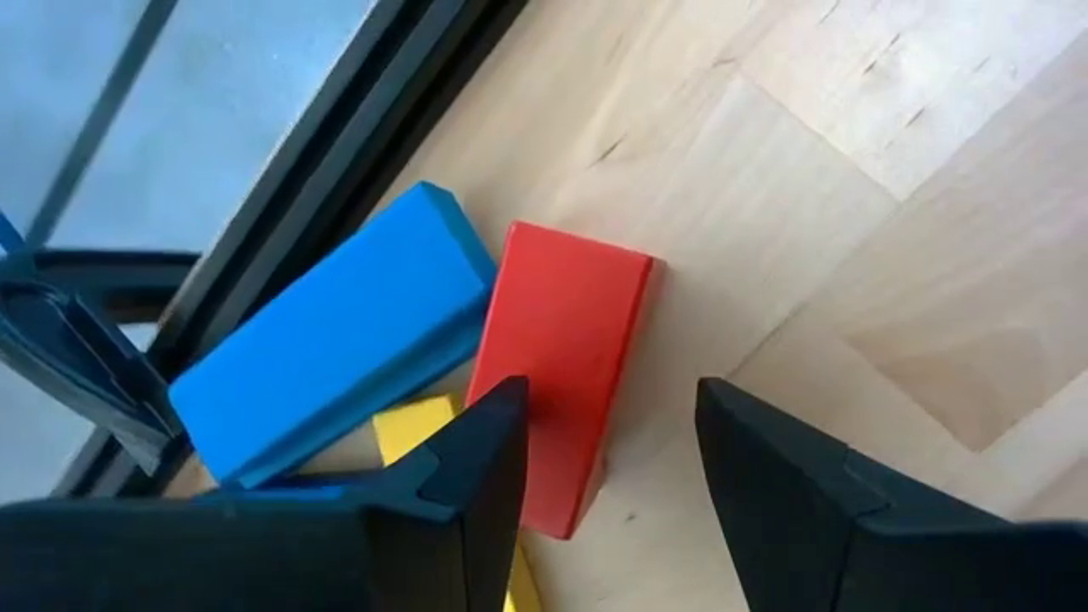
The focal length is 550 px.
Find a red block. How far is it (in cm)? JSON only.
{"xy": [572, 283], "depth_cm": 11.1}
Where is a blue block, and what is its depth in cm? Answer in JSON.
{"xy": [371, 325], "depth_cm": 12.2}
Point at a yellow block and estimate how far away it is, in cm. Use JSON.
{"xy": [405, 424], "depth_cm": 13.8}
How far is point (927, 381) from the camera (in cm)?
11.7
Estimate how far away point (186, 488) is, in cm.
17.4
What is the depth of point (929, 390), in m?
0.117
